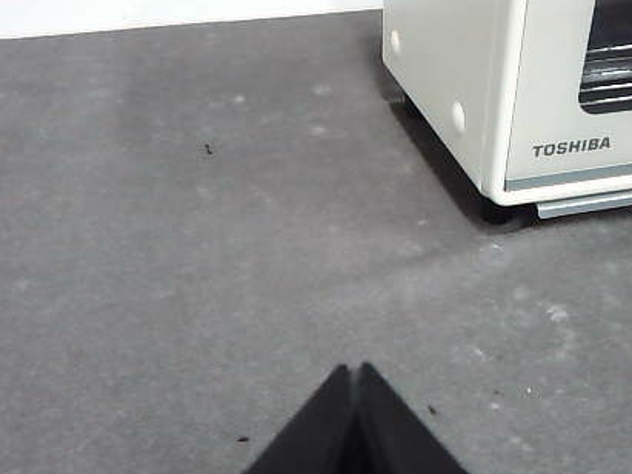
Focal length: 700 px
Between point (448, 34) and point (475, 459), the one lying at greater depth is point (448, 34).
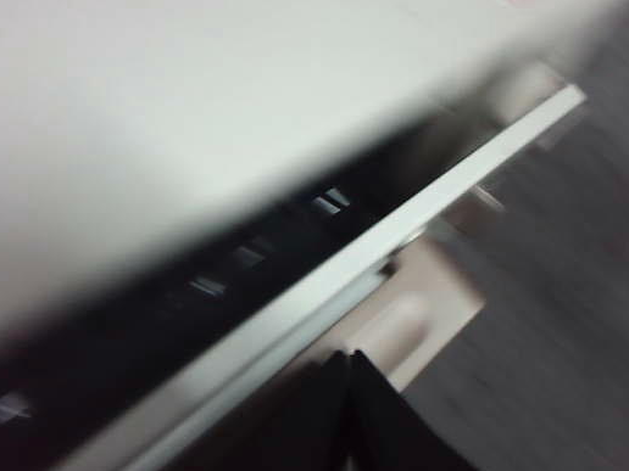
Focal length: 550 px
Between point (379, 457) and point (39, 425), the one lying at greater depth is point (39, 425).
